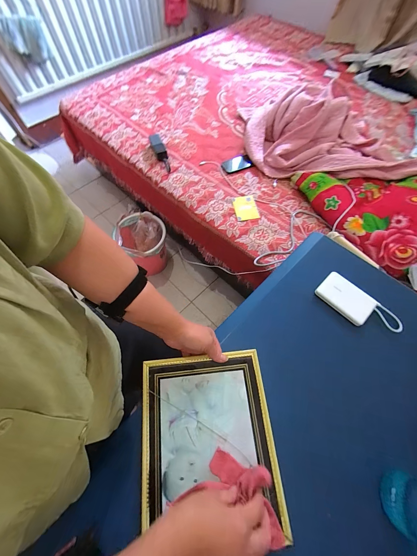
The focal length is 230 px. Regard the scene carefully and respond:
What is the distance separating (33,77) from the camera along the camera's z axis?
1882 mm

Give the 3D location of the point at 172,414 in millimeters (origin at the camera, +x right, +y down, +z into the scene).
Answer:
(-61, 229, 380)

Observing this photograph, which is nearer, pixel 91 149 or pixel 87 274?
pixel 87 274

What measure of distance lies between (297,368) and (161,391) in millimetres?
374

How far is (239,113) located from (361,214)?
1.02 meters

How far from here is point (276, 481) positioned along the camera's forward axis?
0.35 metres

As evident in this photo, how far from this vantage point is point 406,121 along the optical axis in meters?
1.43

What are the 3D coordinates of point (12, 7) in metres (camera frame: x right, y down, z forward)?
(-1.380, -1.910, 1.595)

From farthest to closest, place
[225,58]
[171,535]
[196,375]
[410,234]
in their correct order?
[225,58] → [410,234] → [196,375] → [171,535]

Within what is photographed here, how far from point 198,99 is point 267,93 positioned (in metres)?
0.48

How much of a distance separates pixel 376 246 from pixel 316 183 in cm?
36.5

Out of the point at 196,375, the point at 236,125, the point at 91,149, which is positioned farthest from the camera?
the point at 91,149

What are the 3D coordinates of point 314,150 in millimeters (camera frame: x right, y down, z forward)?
(510, -614, 1088)

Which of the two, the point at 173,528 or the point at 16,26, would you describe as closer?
the point at 173,528

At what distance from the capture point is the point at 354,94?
1572 millimetres

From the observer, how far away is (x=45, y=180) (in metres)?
0.24

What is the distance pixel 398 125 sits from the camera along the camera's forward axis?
140.8cm

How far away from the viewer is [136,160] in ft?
3.84

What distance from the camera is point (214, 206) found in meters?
1.01

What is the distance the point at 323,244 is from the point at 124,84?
1802 mm

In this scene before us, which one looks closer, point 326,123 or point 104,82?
point 326,123

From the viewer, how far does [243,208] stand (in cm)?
100.5

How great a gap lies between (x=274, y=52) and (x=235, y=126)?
1363 millimetres
